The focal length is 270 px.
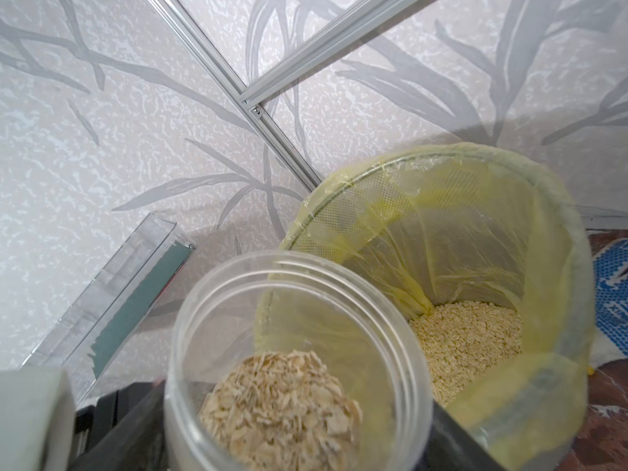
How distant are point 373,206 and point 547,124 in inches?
9.73

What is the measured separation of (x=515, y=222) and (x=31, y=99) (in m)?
0.643

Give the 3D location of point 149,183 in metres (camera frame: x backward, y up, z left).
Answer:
(-0.492, 0.093, 0.316)

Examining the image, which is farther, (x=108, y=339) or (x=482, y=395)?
(x=108, y=339)

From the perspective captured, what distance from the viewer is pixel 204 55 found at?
0.522 meters

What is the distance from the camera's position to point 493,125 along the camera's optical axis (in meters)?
0.419

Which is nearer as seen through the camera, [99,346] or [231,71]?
[99,346]

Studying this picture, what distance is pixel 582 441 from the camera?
323mm

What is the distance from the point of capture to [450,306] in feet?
1.496

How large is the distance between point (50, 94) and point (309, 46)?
0.412 meters

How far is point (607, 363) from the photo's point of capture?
34.6 cm

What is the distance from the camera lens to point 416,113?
456 mm

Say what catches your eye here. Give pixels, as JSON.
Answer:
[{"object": "slim clear jar", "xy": [295, 369]}]

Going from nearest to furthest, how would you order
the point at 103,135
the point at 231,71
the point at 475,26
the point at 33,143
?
the point at 475,26 → the point at 33,143 → the point at 103,135 → the point at 231,71

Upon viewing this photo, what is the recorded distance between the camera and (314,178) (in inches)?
28.08

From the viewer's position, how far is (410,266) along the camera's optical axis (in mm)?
406

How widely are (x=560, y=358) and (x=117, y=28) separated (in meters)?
0.672

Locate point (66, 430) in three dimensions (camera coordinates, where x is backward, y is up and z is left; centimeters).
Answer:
(-7.3, -5.3, 7.3)
